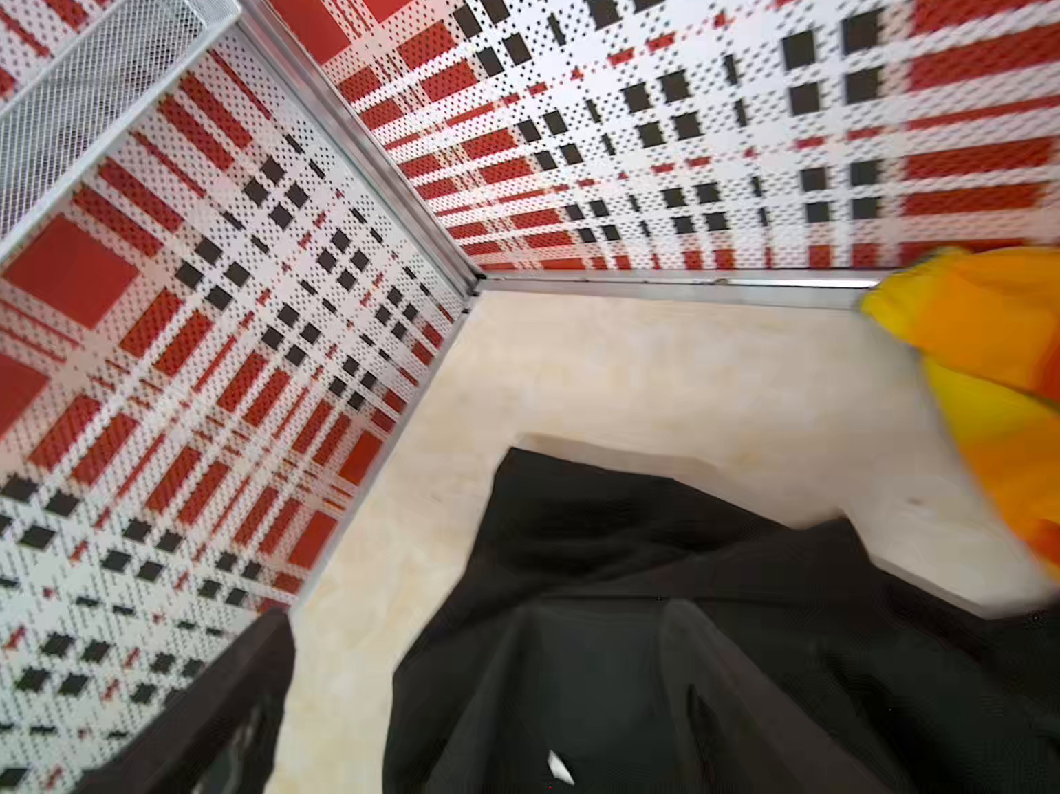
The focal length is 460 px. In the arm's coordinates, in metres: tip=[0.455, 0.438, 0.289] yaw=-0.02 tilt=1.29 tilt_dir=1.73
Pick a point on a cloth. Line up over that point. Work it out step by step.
Cloth: at (1018, 322)
Where the gripper would land: (734, 768)
Offset right in the picture ≈ 0.230 m
Offset up in the picture ≈ 0.173 m
Picture right, in the arm's axes = (cos(yaw), sin(yaw)) = (cos(-0.02), sin(-0.02)) = (1.000, -0.020)
Picture up, in the arm's axes = (-sin(yaw), cos(yaw)) = (0.020, 1.000)
Move = offset right · picture right + offset up · picture up = 0.230 · (1.000, -0.020) + 0.173 · (0.020, 1.000) = (0.233, 0.168) m
New position = tip + move = (0.455, 0.438) + (0.233, 0.168) = (0.688, 0.606) m
Length of the move = √(0.233² + 0.168²) = 0.287 m
Lined up to begin with (within 0.02 m)? 0.287 ≥ 0.02, so no
